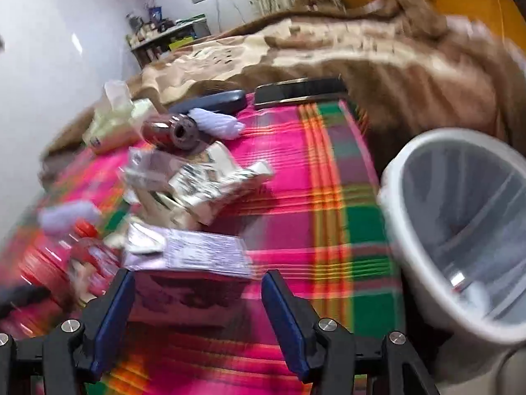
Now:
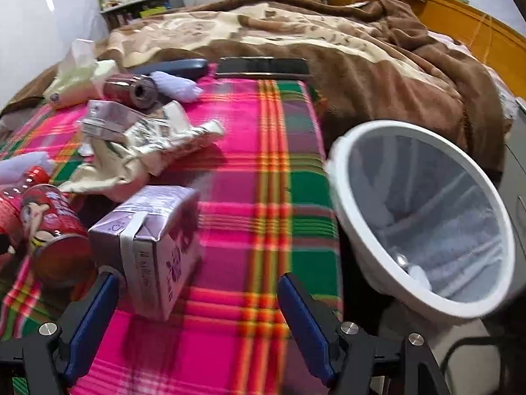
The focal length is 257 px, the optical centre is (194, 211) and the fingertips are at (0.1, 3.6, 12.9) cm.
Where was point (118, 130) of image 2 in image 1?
[162, 179]
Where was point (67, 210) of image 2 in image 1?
[115, 268]
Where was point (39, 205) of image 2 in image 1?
[84, 265]
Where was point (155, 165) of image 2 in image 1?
[205, 215]
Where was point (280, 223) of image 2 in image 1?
[338, 267]
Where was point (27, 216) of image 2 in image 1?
[72, 276]
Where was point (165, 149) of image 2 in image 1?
[215, 198]
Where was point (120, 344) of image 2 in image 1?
out of view
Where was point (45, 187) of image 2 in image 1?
[90, 245]
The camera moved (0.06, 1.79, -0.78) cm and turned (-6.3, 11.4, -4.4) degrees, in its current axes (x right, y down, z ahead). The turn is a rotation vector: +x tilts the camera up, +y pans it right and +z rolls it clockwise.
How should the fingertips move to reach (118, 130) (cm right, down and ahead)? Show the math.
In image 1: (162, 179)
Lens distortion: too large to triangulate
Estimated depth: about 21.8 cm
Right of the camera: about -7.0 cm
Down from the camera: about -7.4 cm
Offset = (right, down, depth) - fingertips = (-7.0, -7.4, 21.8) - (0.1, 3.6, 12.9) = (-7.1, -11.0, 8.9) cm
Between the fingers? no
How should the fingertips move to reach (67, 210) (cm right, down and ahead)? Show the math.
In image 1: (115, 268)
Lens distortion: too large to triangulate
Estimated depth: about 17.5 cm
Right of the camera: about -9.5 cm
Down from the camera: about -0.1 cm
Offset = (right, down, depth) - fingertips = (-9.5, -0.1, 17.5) - (0.1, 3.6, 12.9) = (-9.6, -3.7, 4.6) cm
Between the fingers? no
